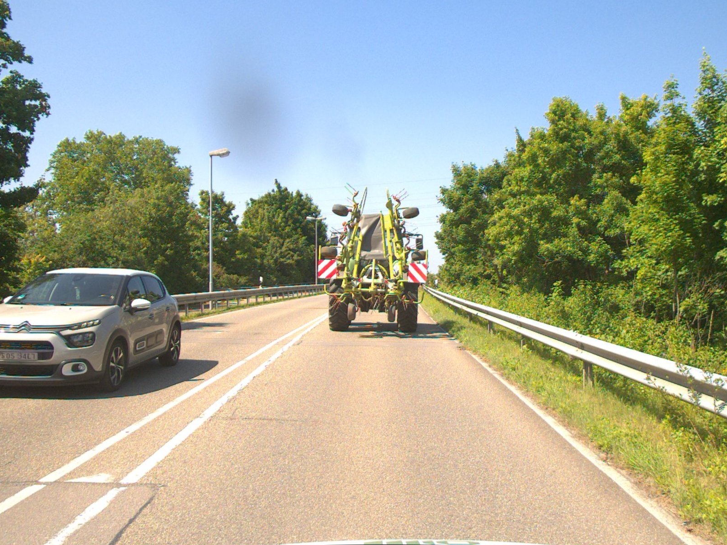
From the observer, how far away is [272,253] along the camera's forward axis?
71258mm

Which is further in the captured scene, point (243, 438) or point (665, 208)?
point (665, 208)

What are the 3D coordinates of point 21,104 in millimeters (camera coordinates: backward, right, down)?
(-18383, -8479, -3960)

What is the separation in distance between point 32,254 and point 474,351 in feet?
71.2

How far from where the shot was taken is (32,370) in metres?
9.40

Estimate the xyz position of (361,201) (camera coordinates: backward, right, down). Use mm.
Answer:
(-17293, -63, -1592)

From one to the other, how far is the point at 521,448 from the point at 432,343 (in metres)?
9.26

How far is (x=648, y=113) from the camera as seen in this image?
26776 millimetres

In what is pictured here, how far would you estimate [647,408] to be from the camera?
7.47 m

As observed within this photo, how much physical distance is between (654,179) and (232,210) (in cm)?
4917

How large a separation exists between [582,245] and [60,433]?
72.5 feet

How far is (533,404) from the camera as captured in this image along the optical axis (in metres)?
8.38

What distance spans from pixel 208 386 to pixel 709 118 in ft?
52.7

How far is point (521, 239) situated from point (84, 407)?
2363cm

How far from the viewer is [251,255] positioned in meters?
70.3

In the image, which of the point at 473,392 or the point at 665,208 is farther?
the point at 665,208

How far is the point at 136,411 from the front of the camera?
311 inches

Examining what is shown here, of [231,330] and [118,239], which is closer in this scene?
[231,330]

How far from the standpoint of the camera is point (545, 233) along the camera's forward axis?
28285mm

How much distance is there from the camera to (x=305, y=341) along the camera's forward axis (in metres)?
15.8

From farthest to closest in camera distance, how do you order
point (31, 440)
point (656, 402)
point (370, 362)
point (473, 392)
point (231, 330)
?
point (231, 330), point (370, 362), point (473, 392), point (656, 402), point (31, 440)

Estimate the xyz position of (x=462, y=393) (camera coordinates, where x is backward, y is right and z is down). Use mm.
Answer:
(-9107, 1238, 1429)

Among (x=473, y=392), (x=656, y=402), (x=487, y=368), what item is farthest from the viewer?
(x=487, y=368)
